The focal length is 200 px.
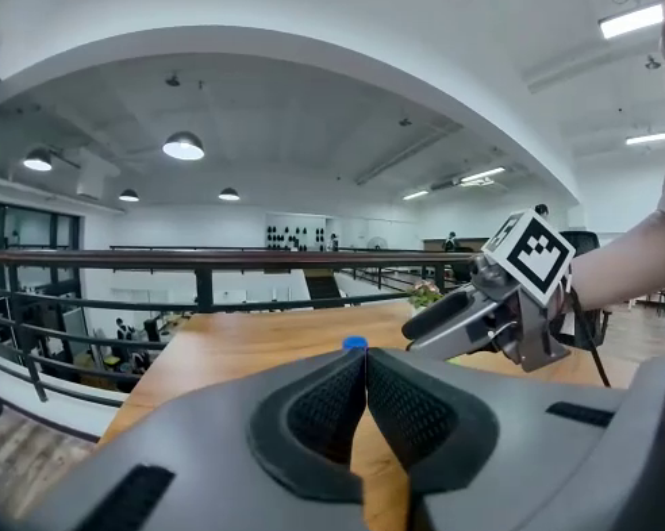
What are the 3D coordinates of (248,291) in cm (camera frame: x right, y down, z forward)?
(-227.0, 69.8, 543.0)

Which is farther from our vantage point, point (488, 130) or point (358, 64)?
point (488, 130)

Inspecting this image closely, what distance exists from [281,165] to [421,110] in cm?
384.9

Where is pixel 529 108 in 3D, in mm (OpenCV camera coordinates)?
(2524, -2075, 1484)

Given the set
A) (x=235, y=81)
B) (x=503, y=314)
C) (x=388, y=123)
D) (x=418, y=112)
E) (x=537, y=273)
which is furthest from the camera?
(x=388, y=123)

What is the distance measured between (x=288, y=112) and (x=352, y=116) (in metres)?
1.13

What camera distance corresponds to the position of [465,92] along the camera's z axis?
1.06 m

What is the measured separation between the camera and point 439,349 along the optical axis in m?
0.17

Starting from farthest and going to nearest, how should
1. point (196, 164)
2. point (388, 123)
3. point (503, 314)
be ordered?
point (196, 164)
point (388, 123)
point (503, 314)

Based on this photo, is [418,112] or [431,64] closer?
[431,64]

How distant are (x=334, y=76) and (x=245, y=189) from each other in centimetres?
379.7

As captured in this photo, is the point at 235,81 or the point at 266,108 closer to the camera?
the point at 235,81

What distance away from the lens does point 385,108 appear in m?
2.71

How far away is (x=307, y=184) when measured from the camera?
5412mm

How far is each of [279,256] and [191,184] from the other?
556.6 centimetres

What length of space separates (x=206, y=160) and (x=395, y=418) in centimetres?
627.3

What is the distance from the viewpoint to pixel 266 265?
2.844 ft

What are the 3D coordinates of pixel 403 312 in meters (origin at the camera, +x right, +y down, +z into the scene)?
(0.281, 0.195, 0.782)

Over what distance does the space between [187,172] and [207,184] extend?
64.4 centimetres

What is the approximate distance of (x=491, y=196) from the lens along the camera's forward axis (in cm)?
392.9

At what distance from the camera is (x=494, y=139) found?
4.447 ft

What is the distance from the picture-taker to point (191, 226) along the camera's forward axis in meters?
4.97

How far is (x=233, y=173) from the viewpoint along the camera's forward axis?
4969mm
